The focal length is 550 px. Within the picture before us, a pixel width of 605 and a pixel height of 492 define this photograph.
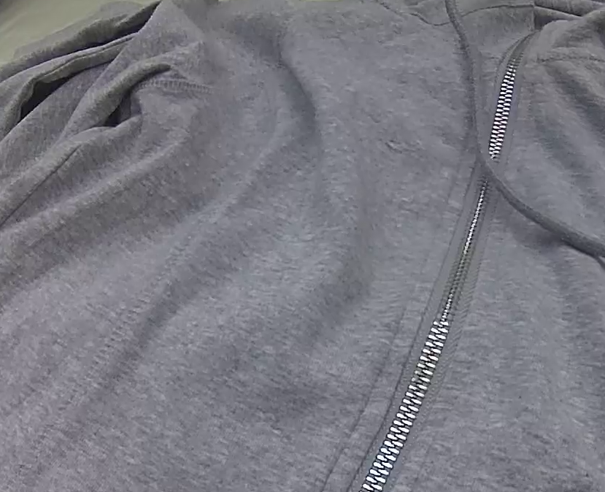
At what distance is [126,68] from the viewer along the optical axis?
260 mm

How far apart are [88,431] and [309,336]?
7.6 cm

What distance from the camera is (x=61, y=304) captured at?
0.185 meters

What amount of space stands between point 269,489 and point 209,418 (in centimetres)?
2.8

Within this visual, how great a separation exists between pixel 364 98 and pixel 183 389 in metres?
0.147

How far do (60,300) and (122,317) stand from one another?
0.030 m

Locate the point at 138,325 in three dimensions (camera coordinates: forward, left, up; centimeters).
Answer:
(17.4, 5.5, -2.4)

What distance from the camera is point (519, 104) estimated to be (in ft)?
0.757

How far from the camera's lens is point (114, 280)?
18.9 cm

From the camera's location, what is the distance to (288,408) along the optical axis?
0.501ft

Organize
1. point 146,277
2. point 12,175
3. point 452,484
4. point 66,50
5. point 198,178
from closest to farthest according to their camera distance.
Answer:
point 452,484, point 146,277, point 198,178, point 12,175, point 66,50

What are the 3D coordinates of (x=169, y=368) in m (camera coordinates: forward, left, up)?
(0.164, 0.042, -0.037)

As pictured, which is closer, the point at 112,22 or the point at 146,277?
the point at 146,277

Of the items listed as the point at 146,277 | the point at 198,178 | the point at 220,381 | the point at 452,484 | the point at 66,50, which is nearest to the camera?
the point at 452,484

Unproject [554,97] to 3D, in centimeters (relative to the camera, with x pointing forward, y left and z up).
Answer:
(22.5, -11.0, 7.3)

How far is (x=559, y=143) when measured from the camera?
21.4 centimetres

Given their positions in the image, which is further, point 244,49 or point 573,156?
point 244,49

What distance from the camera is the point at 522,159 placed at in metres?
0.214

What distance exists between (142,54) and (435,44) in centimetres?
15.0

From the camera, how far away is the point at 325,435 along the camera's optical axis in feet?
0.481

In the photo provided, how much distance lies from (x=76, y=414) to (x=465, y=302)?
13.1 cm

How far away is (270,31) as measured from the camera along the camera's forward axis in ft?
0.903

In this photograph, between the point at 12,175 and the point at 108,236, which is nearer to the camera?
the point at 108,236
